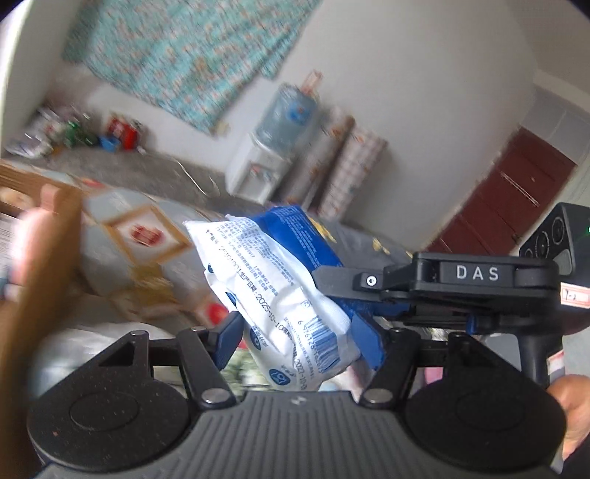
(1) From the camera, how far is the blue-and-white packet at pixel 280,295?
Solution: 15 centimeters
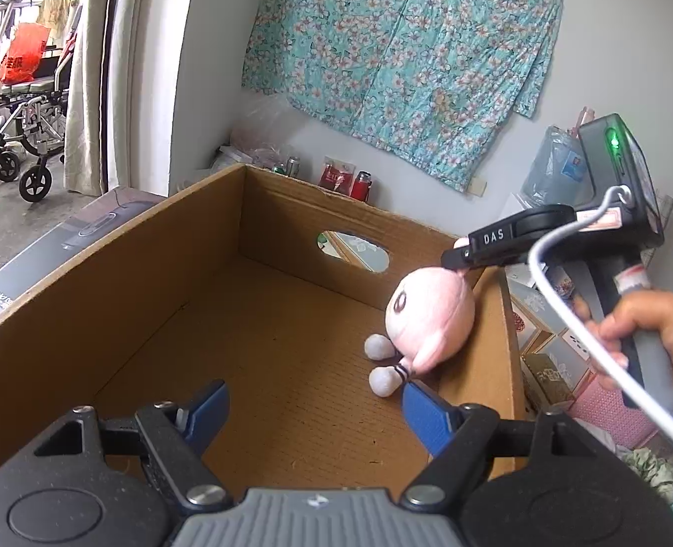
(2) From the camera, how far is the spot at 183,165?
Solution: 151 centimeters
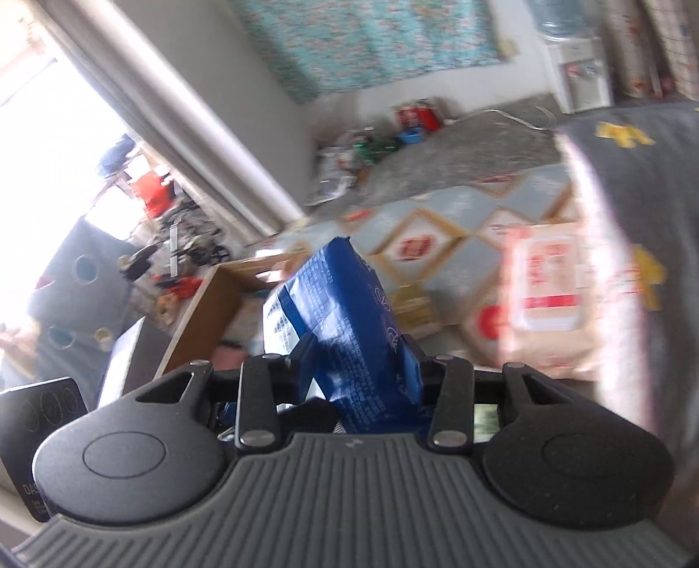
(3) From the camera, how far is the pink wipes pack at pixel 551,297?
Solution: 29 centimeters
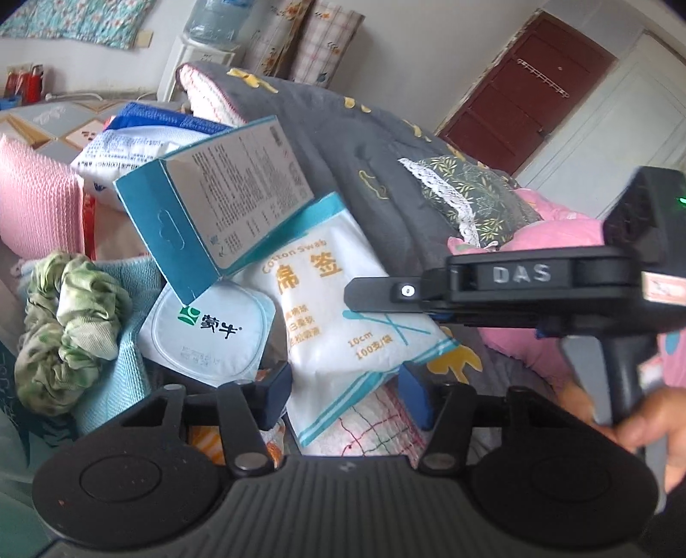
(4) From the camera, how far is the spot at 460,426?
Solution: 7 centimeters
